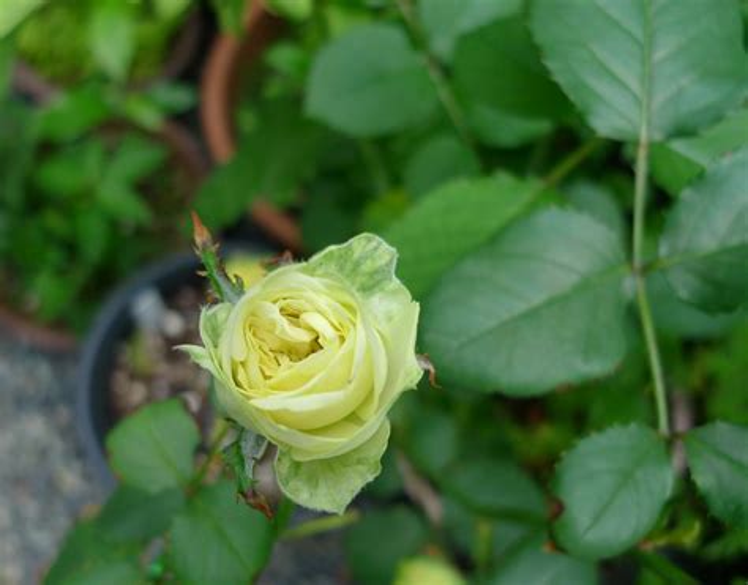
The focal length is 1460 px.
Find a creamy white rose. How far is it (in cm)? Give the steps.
Position in the image: (317, 366)
Edge pixels: (305, 505), (333, 246)
Apparent size = sqrt((333 - 305)^2 + (505 - 246)^2) = 261 px
Physical size: about 6.5 cm
Depth = focal length * physical size / apparent size = 1460 * 6.5 / 261 = 36.4 cm
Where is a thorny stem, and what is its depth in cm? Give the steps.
Position in the image: (641, 281)
Edge pixels: (644, 117), (663, 435)
Apparent size = sqrt((663 - 644)^2 + (435 - 117)^2) = 319 px
Physical size: about 9.3 cm
Depth = focal length * physical size / apparent size = 1460 * 9.3 / 319 = 42.6 cm
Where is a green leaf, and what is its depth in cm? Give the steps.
Position in the image: (531, 308)
Edge pixels: (434, 361), (622, 257)
Apparent size = sqrt((622 - 434)^2 + (361 - 257)^2) = 215 px
Physical size: about 6.2 cm
Depth = focal length * physical size / apparent size = 1460 * 6.2 / 215 = 42.1 cm
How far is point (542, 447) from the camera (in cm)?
62.6
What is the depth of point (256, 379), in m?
0.360
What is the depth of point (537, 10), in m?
0.422
